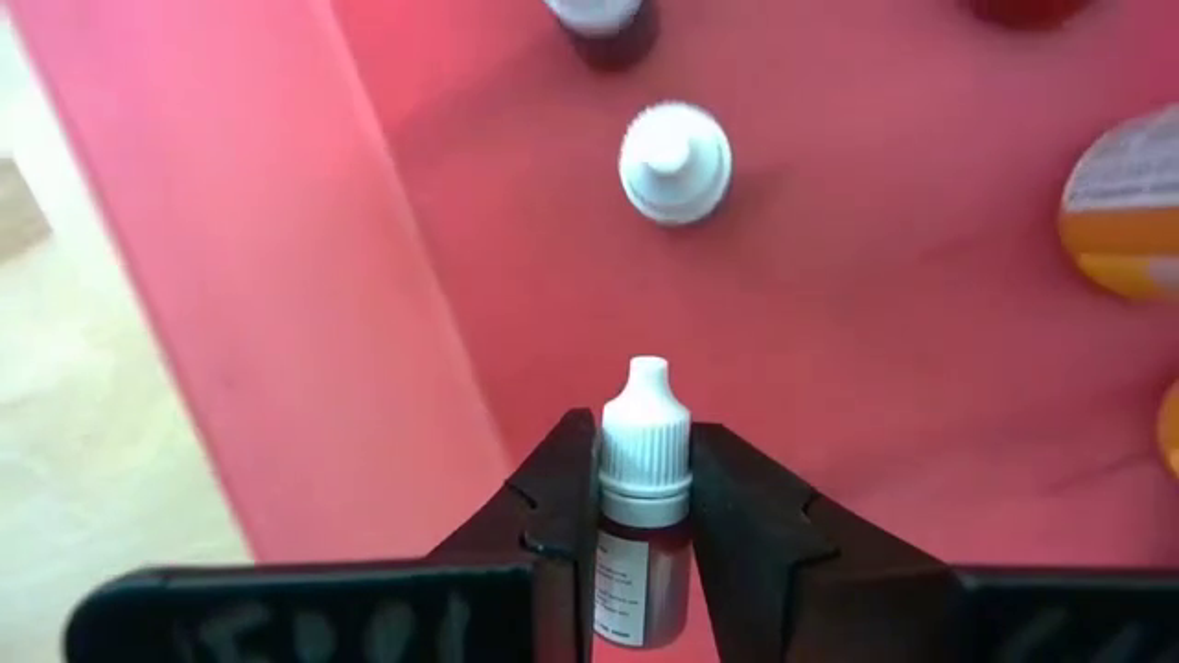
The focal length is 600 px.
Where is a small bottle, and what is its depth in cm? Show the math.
Position in the image: (623, 30)
Edge pixels: (568, 34), (656, 34)
Size in pixels = 656 - 568 = 88 px
Actual size ~ 1.9 cm
Distance = focal length * actual size / size in pixels = 600 * 1.9 / 88 = 13.0 cm
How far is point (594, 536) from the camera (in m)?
0.06
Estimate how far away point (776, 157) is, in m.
0.12
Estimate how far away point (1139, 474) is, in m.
0.12
